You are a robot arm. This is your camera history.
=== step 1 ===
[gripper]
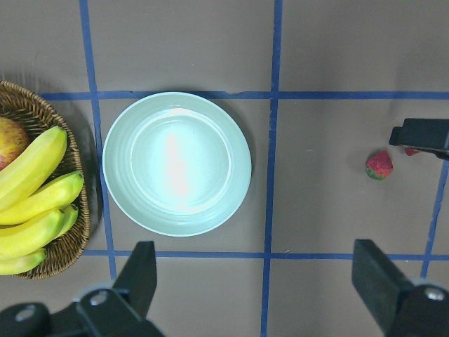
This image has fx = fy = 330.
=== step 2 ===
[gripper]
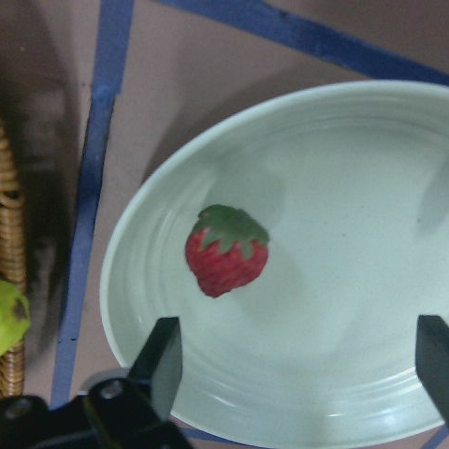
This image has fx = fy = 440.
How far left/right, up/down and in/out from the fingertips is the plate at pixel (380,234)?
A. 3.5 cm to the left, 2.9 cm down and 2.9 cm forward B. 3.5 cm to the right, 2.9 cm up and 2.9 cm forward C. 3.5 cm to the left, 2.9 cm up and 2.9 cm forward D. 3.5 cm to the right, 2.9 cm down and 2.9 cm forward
B. 3.5 cm to the right, 2.9 cm up and 2.9 cm forward
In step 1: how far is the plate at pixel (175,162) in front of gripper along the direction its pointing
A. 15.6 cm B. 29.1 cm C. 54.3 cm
B. 29.1 cm
